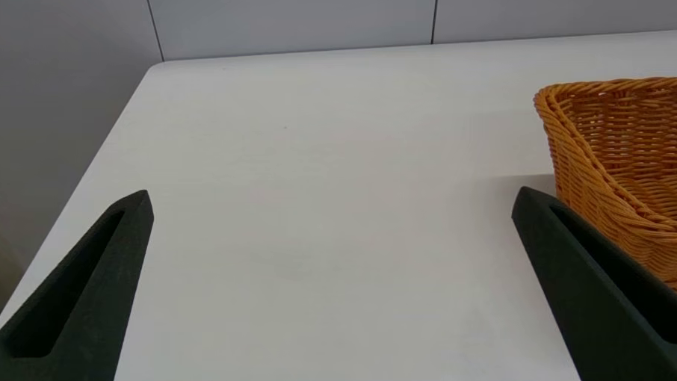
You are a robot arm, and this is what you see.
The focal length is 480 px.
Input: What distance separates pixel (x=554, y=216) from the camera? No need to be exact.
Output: 108 mm.
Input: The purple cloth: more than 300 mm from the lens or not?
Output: Not in the image.
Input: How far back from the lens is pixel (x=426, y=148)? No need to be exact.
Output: 523 mm.
